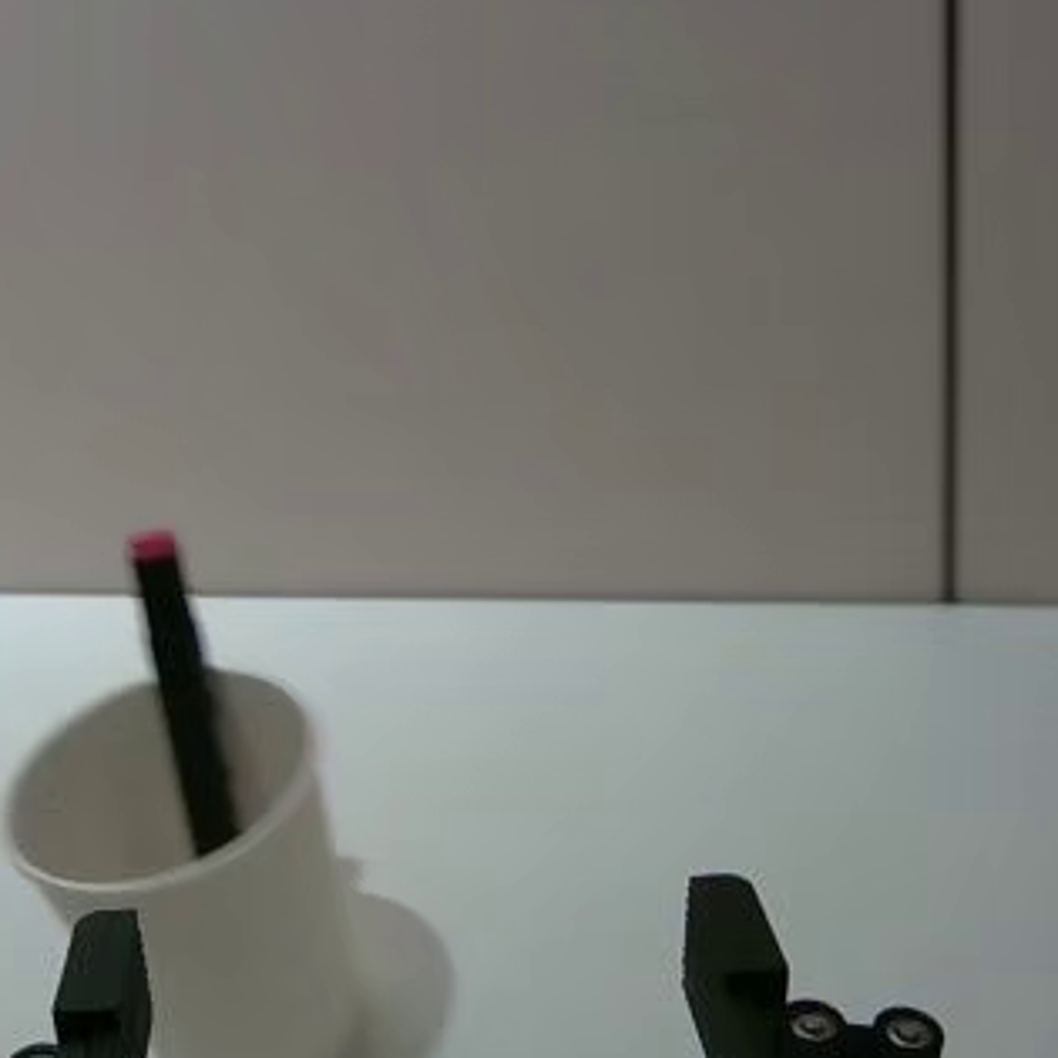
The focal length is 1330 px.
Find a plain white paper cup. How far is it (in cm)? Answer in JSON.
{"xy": [243, 921], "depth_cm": 32.6}
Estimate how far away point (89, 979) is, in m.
0.154
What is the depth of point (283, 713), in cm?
34.3
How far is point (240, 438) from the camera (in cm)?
57.7
